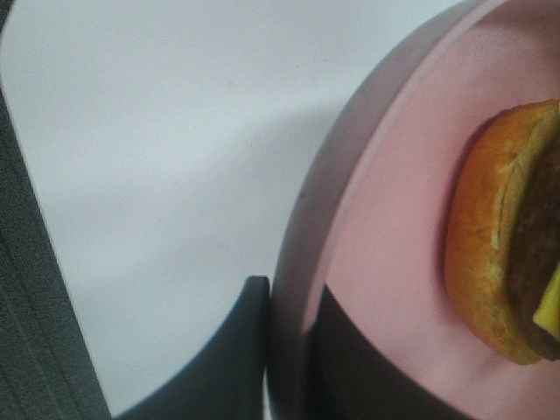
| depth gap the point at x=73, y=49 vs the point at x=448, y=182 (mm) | 58 |
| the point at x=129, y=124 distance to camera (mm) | 237 |
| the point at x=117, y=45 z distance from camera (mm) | 227 |
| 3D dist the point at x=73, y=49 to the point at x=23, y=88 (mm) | 30 |
